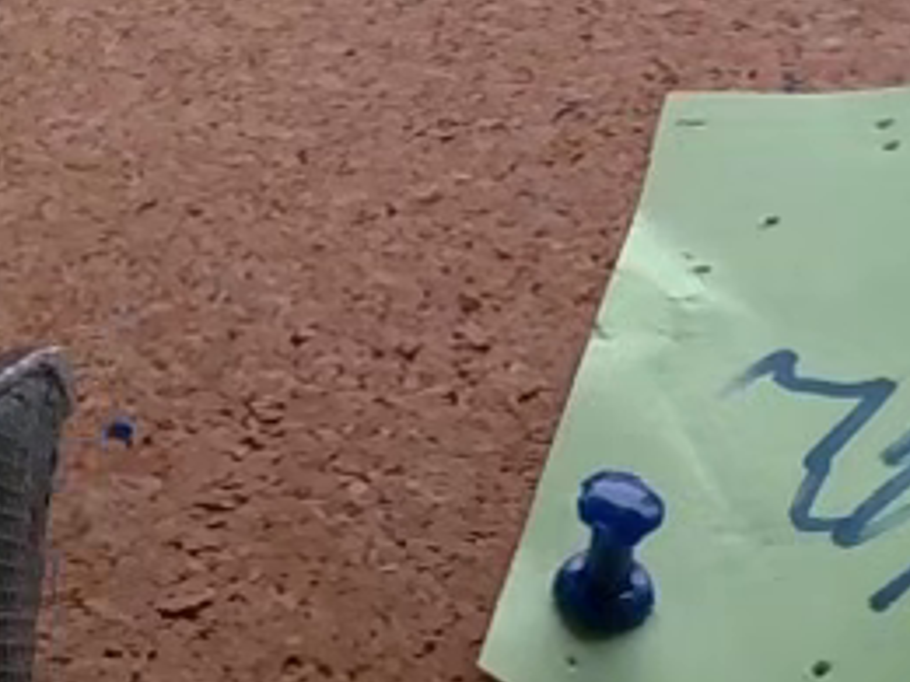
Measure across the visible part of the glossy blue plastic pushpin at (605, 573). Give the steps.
True size ≈ 1.4 cm
Edges: (598, 638), (618, 468)
Size in pixels = √((618 − 598)² + (638 − 468)²) = 171 px
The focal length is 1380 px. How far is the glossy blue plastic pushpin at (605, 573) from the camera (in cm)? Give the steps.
Distance from the camera = focal length × true size ÷ size in pixels = 1380 × 1.4 ÷ 171 = 11.3 cm
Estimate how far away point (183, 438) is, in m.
0.128
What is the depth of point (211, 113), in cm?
16.2
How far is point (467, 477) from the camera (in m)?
0.122
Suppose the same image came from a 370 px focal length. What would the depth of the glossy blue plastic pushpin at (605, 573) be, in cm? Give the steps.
Distance from the camera = focal length × true size ÷ size in pixels = 370 × 1.4 ÷ 171 = 3.0 cm
